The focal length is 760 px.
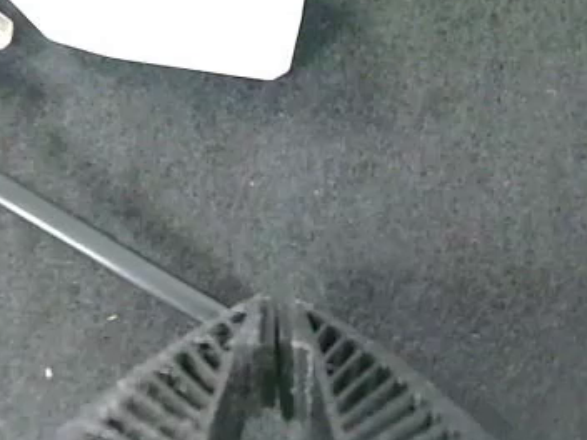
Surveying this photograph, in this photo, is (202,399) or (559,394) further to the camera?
(559,394)

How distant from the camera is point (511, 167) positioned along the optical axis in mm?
133

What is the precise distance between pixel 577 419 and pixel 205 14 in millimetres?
93

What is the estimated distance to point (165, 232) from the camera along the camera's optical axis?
14.1cm

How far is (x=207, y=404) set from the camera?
10.4 centimetres

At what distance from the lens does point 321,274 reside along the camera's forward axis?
0.137 m

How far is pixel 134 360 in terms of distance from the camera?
0.459ft

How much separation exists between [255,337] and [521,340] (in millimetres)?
48

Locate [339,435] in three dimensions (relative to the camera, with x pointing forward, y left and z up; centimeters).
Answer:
(9.7, -0.6, -2.8)

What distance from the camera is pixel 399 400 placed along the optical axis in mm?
102

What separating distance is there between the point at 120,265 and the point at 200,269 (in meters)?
0.014

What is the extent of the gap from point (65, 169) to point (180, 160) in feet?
0.073

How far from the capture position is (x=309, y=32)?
0.459ft

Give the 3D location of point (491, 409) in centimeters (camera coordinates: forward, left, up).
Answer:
(13.2, -3.4, -3.3)

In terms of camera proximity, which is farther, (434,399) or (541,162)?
(541,162)

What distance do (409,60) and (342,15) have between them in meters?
0.015

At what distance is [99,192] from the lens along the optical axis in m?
0.144

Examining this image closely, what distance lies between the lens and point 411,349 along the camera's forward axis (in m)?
0.134

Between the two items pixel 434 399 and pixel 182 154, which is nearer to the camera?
pixel 434 399

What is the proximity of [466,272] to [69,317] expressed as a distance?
2.88 inches

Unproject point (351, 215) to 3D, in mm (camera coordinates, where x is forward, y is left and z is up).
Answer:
(137, -10, 1)
